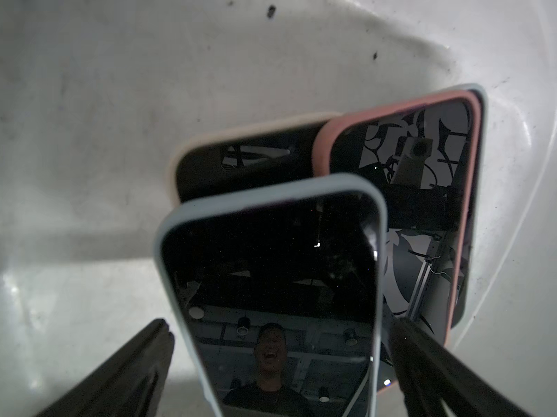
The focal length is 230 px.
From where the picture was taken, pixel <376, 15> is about 0.10 m away.
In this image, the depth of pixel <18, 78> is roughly 0.08 m.
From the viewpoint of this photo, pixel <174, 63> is 0.09 m away.
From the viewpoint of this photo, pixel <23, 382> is 0.11 m away.
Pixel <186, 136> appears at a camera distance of 0.10 m.
